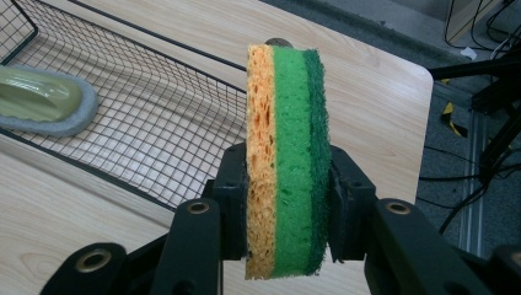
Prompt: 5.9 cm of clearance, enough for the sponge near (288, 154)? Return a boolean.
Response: true

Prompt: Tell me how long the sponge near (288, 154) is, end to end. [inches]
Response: 2.9 in

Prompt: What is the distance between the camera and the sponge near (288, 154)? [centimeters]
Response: 8.2 cm

